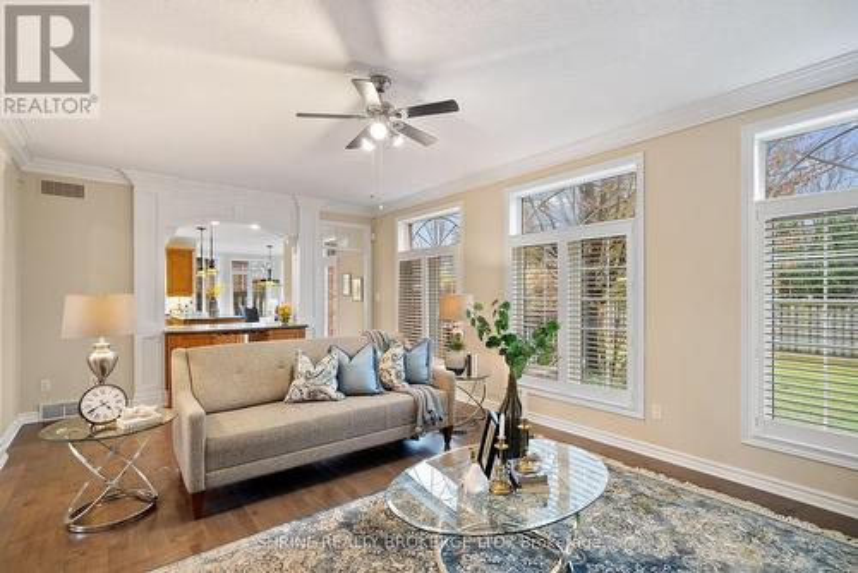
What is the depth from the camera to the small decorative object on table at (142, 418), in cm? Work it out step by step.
Edge pixels: (116, 422), (163, 412)
Real size across the view: about 29.8 cm
Size in pixels = sqrt((163 - 116)^2 + (422 - 412)^2) = 48 px
Focal length: about 430 px
Distance from the camera = focal length * real size / size in pixels = 430 * 29.8 / 48 = 267.0 cm
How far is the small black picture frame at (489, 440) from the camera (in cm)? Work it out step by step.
Edge pixels: (498, 412), (487, 477)
Real size across the view: about 34.2 cm
Size in pixels = sqrt((498 - 487)^2 + (477 - 412)^2) = 66 px
Distance from the camera = focal length * real size / size in pixels = 430 * 34.2 / 66 = 222.8 cm
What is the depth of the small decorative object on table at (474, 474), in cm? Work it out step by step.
Edge pixels: (473, 449), (473, 494)
Real size across the view: about 21.7 cm
Size in pixels = 494 - 449 = 45 px
Distance from the camera = focal length * real size / size in pixels = 430 * 21.7 / 45 = 207.4 cm
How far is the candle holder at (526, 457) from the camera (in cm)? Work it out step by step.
Edge pixels: (525, 418), (523, 474)
Real size across the view: about 29.2 cm
Size in pixels = sqrt((525 - 523)^2 + (474 - 418)^2) = 56 px
Distance from the camera = focal length * real size / size in pixels = 430 * 29.2 / 56 = 224.2 cm
